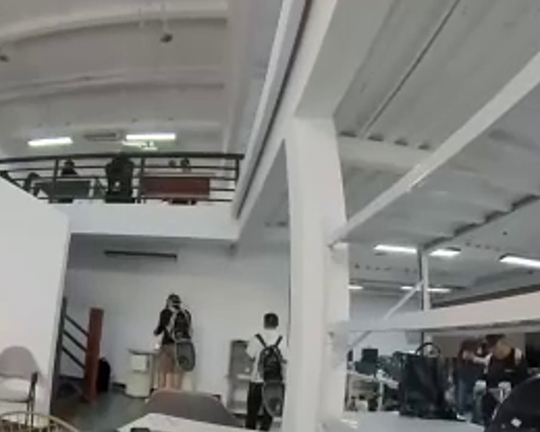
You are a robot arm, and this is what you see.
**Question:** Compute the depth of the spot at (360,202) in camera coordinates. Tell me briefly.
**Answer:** About 12.1 ft.

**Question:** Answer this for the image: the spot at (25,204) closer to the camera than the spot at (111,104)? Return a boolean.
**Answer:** true

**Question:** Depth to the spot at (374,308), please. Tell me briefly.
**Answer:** About 17.3 ft.

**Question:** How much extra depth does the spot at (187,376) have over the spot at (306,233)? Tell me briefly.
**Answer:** I'd say 7.7 ft.

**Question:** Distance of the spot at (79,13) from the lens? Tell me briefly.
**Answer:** 13.5 ft or so.

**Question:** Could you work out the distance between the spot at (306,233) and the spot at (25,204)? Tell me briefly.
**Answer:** Close to 8.0 ft.

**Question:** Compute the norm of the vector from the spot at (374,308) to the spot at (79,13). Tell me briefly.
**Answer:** It's about 22.0 ft.

